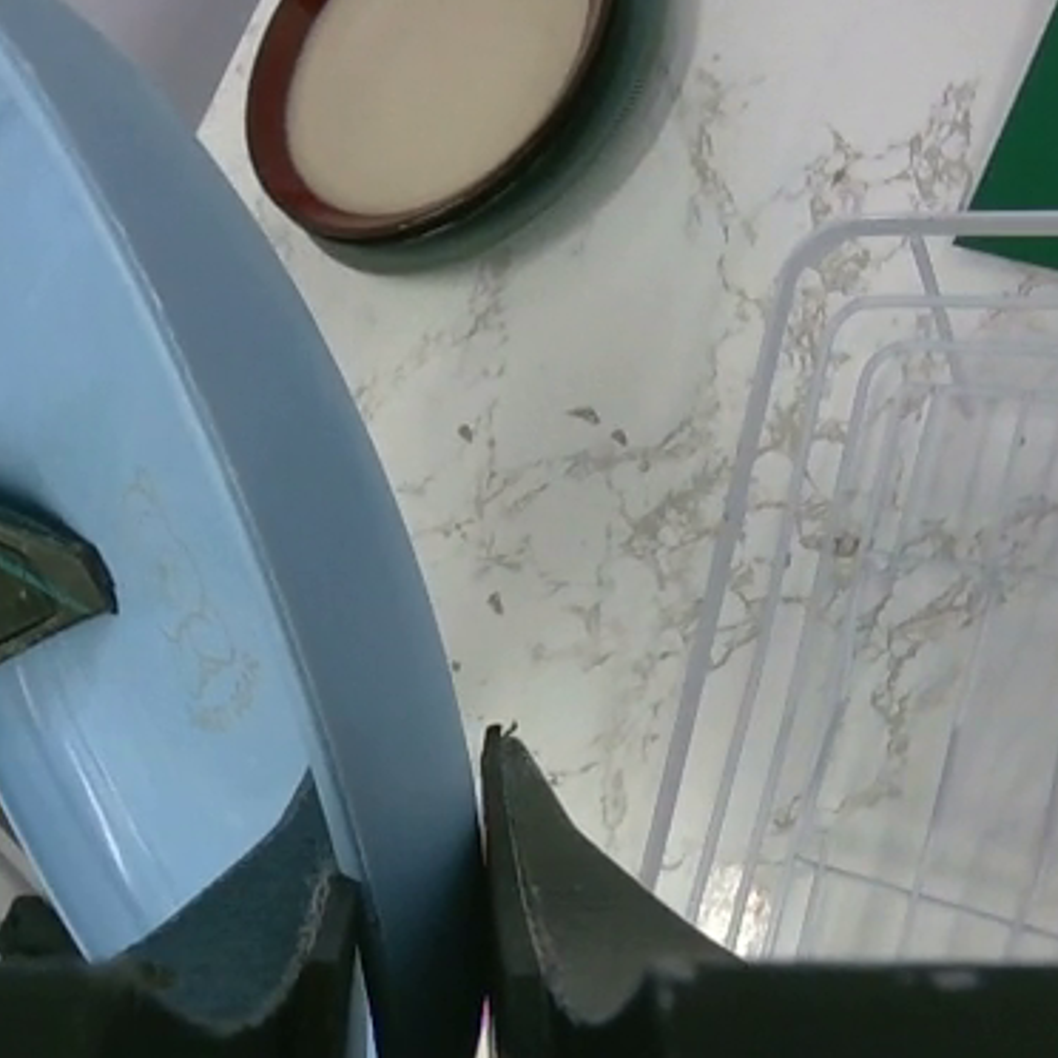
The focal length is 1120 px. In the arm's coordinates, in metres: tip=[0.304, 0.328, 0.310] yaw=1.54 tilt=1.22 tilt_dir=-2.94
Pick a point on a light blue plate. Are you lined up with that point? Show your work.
Light blue plate: at (63, 319)
Going straight down, the gripper lands at: (895, 865)
Error right in the image ≈ -0.054 m
Error up in the image ≈ 0.072 m
Image right, in the arm's axes = (cos(yaw), sin(yaw)) = (cos(1.54), sin(1.54)) = (0.031, 1.000)
Image up, in the arm's axes = (-sin(yaw), cos(yaw)) = (-1.000, 0.031)
Move = error right * image right + error up * image up = -0.054 * (0.031, 1.000) + 0.072 * (-1.000, 0.031) = (-0.074, -0.052) m
Goal = tip + move = (0.304, 0.328) + (-0.074, -0.052) = (0.230, 0.276) m
Distance to move = sqrt((-0.074)^2 + (-0.052)^2) = 0.090 m
Lined up (within 0.02 m)? 0.090 >= 0.02, so no
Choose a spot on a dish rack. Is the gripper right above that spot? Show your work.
Dish rack: at (1025, 681)
Going straight down, the gripper lands at: (895, 865)
Error right in the image ≈ 0.049 m
Error up in the image ≈ 0.059 m
Image right, in the arm's axes = (cos(yaw), sin(yaw)) = (cos(1.54), sin(1.54)) = (0.031, 1.000)
Image up, in the arm's axes = (-sin(yaw), cos(yaw)) = (-1.000, 0.031)
Move = error right * image right + error up * image up = 0.049 * (0.031, 1.000) + 0.059 * (-1.000, 0.031) = (-0.057, 0.051) m
Goal = tip + move = (0.304, 0.328) + (-0.057, 0.051) = (0.247, 0.379) m
Distance to move = sqrt((-0.057)^2 + 0.051^2) = 0.076 m
Lined up (within 0.02 m)? 0.076 >= 0.02, so no
